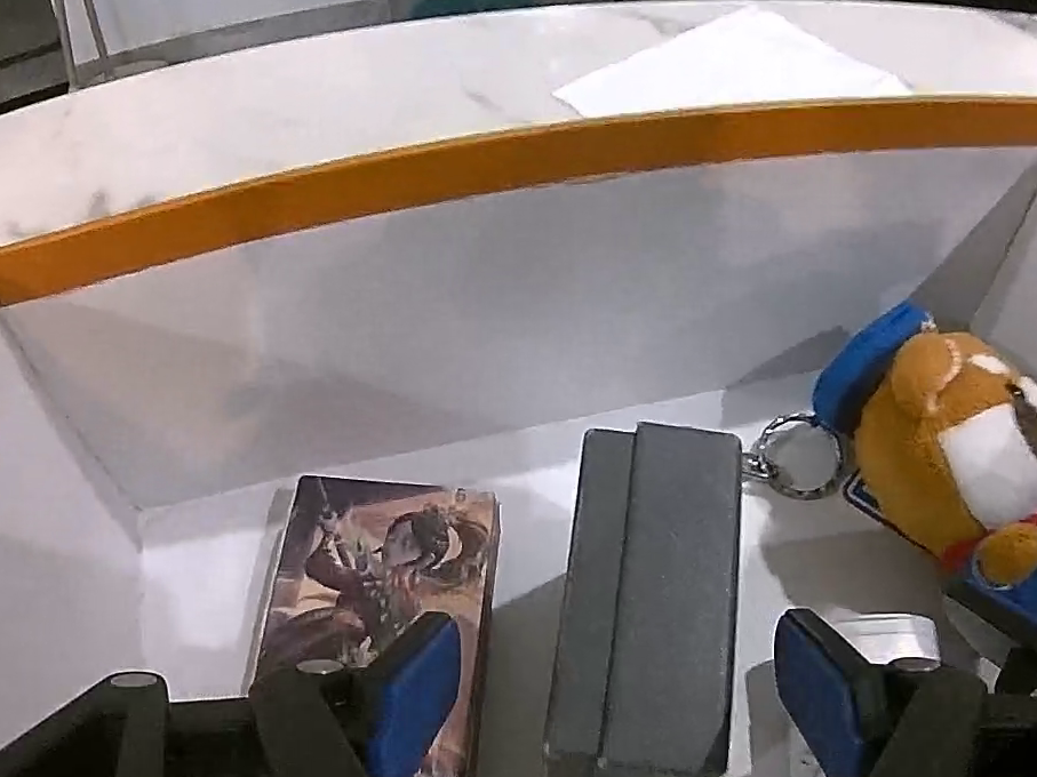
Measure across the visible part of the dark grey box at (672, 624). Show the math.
Actual span ~ 3.3 cm
Edges: (561, 614), (734, 631)
Apparent span = sqrt((734 - 561)**2 + (631 - 614)**2) = 174 px
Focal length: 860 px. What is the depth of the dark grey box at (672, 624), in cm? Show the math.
Distance = focal length * actual span / apparent span = 860 * 3.3 / 174 = 16.3 cm
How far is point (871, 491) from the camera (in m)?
0.23
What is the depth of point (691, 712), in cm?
14.9
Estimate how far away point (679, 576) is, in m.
0.16
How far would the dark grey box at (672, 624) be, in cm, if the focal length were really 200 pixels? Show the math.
Distance = focal length * actual span / apparent span = 200 * 3.3 / 174 = 3.8 cm
